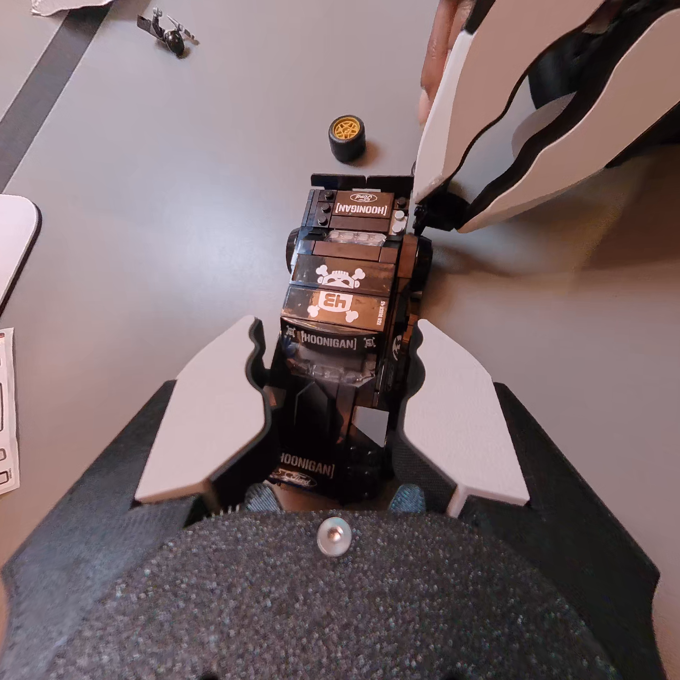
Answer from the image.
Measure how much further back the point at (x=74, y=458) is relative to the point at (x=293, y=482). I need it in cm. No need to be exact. 5 cm
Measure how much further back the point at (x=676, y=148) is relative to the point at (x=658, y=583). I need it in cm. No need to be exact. 4 cm
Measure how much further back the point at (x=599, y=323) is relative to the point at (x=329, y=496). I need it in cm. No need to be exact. 3 cm
